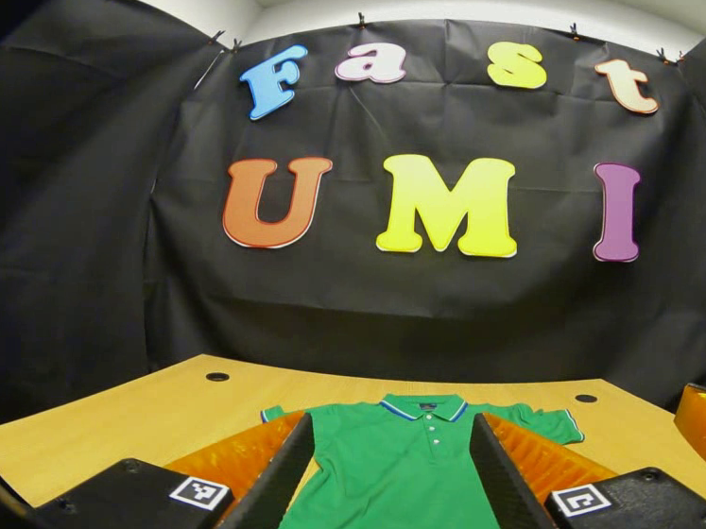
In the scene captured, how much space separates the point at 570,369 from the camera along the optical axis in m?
0.562

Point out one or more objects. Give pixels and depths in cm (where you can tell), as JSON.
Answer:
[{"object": "counter", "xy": [106, 427]}, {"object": "green shirt", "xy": [399, 492], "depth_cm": 25.1}]

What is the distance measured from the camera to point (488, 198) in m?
0.642

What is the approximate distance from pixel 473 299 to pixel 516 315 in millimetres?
114

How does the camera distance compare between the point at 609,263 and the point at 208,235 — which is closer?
the point at 609,263

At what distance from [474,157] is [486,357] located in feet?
1.800

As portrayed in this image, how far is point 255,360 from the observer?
70.1 cm

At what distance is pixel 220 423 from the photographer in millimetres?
393

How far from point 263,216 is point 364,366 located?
18.94 inches

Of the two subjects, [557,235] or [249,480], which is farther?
[557,235]

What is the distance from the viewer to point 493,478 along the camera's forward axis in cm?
8.0

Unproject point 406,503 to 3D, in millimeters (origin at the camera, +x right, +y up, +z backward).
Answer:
(47, -297, -229)

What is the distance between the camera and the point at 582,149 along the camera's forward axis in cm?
55.9

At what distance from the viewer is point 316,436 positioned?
1.241ft

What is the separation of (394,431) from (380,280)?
1.225 ft

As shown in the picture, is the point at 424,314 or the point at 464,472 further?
the point at 424,314

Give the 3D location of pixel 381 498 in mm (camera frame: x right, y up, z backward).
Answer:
(19, -295, -242)

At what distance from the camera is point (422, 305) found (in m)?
0.648
